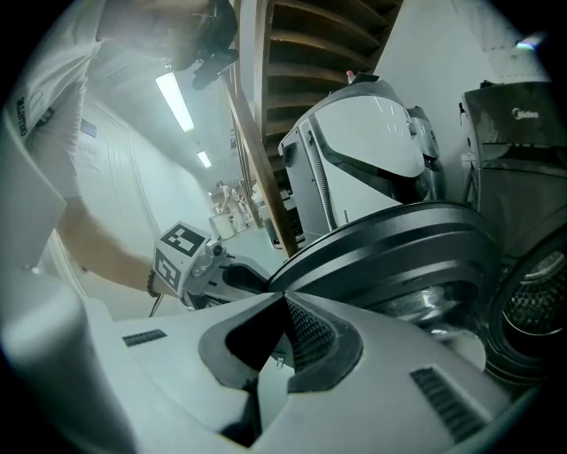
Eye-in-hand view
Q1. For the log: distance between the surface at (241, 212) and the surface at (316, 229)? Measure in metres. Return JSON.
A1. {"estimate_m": 2.98}

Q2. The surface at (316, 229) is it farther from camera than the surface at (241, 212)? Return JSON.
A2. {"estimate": false}

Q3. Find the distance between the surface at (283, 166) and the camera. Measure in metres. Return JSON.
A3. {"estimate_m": 1.67}

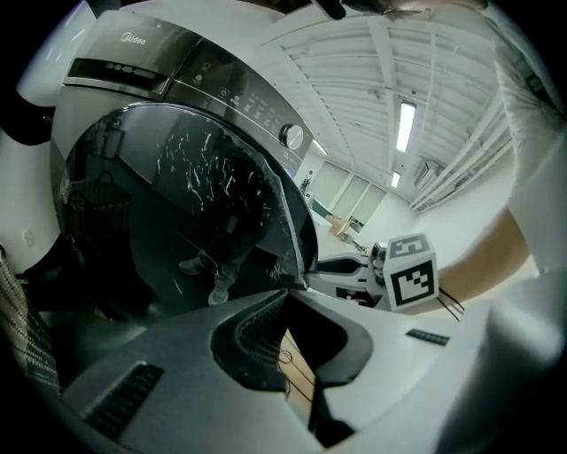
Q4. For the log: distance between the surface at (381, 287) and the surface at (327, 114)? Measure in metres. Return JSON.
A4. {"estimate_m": 3.85}

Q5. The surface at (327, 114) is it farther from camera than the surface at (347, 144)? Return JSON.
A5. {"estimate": false}

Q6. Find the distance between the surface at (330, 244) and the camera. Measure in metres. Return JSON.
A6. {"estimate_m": 3.43}

